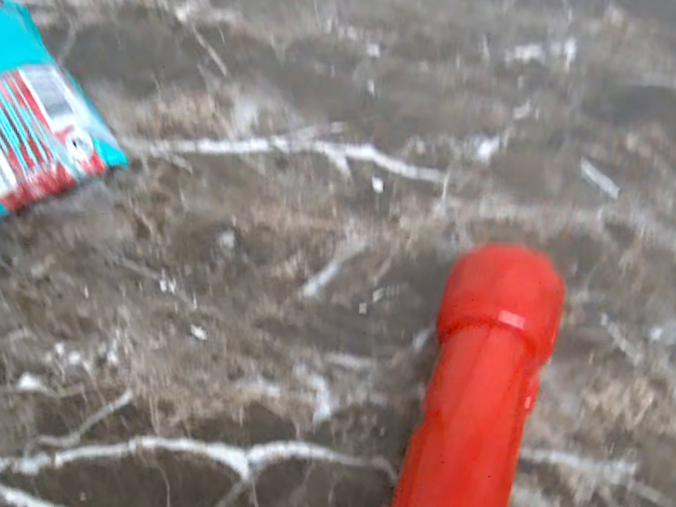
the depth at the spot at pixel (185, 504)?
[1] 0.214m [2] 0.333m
1
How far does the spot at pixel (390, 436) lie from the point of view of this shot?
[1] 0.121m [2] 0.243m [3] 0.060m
2
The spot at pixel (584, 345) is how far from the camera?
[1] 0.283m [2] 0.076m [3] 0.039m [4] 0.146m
1
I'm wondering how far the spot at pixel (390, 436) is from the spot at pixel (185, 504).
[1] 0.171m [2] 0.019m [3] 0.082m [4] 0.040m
3
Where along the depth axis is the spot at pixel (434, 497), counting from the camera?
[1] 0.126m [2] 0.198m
2
